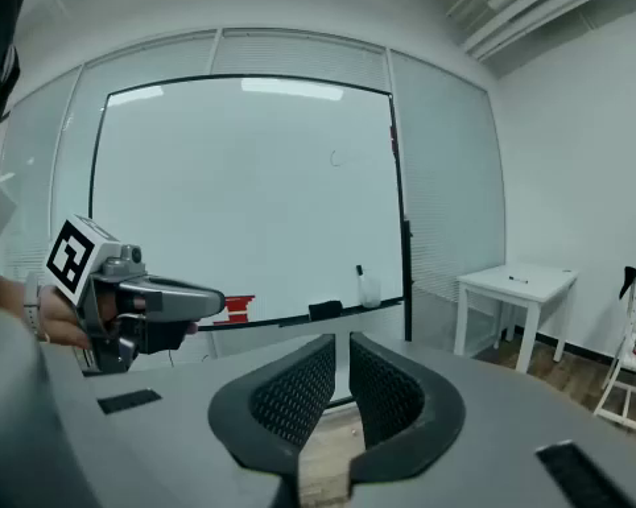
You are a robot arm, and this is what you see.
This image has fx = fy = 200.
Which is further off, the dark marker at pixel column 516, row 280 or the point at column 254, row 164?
The dark marker at pixel column 516, row 280
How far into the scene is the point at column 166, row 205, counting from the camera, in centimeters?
58.2 cm
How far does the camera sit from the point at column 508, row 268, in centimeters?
110.2 cm
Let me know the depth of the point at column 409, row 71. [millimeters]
978 mm
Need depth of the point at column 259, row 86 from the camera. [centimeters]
58.7 cm
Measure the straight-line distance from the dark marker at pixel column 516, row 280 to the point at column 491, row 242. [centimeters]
48.7 cm
